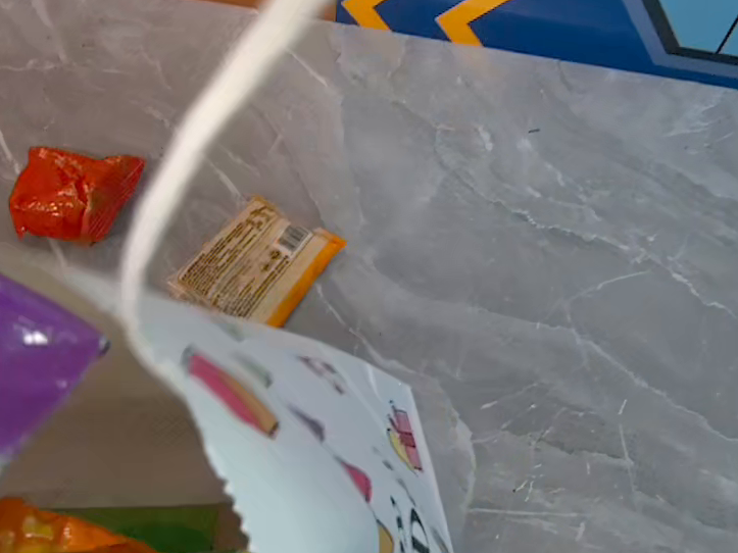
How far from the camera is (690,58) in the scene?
61.4cm

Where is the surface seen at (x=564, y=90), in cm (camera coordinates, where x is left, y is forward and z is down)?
(-15.8, 59.1, -14.2)

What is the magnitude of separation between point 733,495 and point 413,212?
0.870ft

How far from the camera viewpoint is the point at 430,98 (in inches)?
22.50

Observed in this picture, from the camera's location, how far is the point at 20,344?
0.272ft

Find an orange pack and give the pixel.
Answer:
(49, 539)

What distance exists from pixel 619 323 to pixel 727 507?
12.3 cm

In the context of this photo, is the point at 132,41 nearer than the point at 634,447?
No

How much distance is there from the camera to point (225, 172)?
0.513 m

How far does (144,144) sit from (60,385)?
0.472m

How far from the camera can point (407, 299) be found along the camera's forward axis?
0.471 m

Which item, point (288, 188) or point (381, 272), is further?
point (288, 188)

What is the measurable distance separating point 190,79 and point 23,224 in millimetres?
182

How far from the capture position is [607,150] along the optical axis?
1.838 feet

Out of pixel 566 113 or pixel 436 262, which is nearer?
pixel 436 262

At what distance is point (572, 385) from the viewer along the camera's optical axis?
17.73 inches

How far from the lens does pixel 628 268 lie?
19.78 inches

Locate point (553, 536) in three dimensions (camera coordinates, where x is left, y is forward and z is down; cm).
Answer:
(-10.5, 39.8, 14.1)
